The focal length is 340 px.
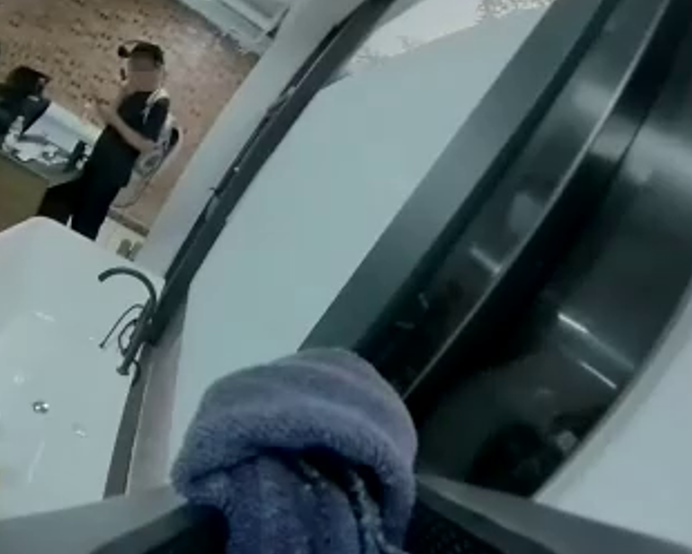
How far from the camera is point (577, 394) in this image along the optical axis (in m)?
0.143

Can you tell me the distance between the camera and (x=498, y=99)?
0.238m

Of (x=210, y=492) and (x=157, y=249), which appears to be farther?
(x=157, y=249)

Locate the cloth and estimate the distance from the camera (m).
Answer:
[298, 499], 0.077 m

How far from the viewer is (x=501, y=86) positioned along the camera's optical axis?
24.4cm

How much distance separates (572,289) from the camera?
0.544 ft

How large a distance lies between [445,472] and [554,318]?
0.106 metres

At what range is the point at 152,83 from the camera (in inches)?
74.04

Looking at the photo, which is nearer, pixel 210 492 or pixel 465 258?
pixel 210 492

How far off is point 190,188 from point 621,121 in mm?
2815

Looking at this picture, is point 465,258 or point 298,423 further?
point 465,258

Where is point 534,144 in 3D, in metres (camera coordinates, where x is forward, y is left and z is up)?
(0.200, -0.122, 0.087)

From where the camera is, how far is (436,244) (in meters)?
0.216

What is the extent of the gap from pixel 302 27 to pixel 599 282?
299.7cm

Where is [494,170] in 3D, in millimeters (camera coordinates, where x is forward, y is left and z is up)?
(210, -97, 70)

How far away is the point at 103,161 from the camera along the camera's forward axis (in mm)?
1870

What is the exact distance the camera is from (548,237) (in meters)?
0.177

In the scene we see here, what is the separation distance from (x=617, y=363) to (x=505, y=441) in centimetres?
6.9
